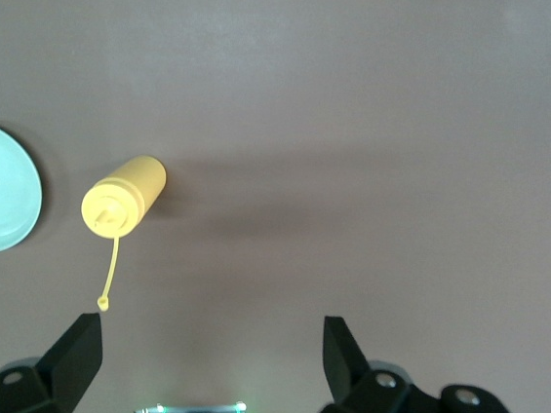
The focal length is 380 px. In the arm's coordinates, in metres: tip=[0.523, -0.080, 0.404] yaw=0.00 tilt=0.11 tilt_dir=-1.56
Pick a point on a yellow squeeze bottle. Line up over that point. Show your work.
Yellow squeeze bottle: at (118, 202)
Where the gripper would land: (230, 164)
Error right in the picture: about -0.116 m
Error up in the picture: about -0.010 m
Picture right, in the arm's axes = (cos(yaw), sin(yaw)) = (cos(0.00), sin(0.00)) = (1.000, 0.000)
Picture up, in the arm's axes = (-sin(yaw), cos(yaw)) = (0.000, 1.000)
Move = error right * picture right + error up * picture up = -0.116 * (1.000, 0.000) + (-0.010) * (0.000, 1.000) = (-0.116, -0.010) m
Target = tip + move = (0.523, -0.080) + (-0.116, -0.010) = (0.407, -0.090) m
Length of the move = sqrt((-0.116)^2 + (-0.010)^2) = 0.116 m
Lined up already (within 0.02 m)? 0.116 >= 0.02, so no
